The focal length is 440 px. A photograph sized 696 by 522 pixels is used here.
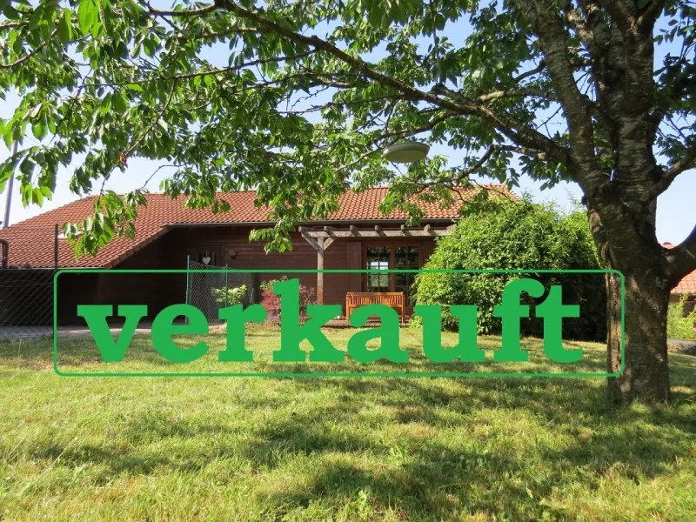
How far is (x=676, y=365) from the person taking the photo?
6.02m

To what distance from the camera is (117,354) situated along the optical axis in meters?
6.12

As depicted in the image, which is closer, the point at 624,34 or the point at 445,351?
the point at 624,34

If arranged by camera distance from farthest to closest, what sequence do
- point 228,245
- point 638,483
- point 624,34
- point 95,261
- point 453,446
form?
point 228,245 → point 95,261 → point 624,34 → point 453,446 → point 638,483

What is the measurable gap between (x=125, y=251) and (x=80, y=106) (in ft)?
32.1

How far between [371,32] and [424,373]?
3.96 metres

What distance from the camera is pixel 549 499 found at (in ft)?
7.20

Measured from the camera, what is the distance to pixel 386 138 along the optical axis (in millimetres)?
5508

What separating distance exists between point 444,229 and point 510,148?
724 centimetres

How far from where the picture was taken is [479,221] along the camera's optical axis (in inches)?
390

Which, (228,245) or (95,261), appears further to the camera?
(228,245)

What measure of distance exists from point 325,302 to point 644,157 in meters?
11.1

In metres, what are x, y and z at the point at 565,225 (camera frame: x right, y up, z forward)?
(4.79, 0.78, 9.62)

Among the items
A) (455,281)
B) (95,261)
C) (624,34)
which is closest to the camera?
(624,34)

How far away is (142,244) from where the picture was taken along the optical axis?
12.9m

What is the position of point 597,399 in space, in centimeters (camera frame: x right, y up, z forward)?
(220, -123, 386)

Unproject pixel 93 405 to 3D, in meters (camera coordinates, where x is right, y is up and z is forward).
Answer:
(-2.16, -1.23, 3.70)

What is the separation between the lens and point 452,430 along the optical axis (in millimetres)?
3162

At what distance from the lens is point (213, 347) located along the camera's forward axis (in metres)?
7.42

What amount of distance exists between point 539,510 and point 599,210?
2.17m

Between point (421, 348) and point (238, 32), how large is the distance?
554 centimetres

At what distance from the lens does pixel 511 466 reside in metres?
2.56

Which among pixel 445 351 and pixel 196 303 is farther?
pixel 196 303
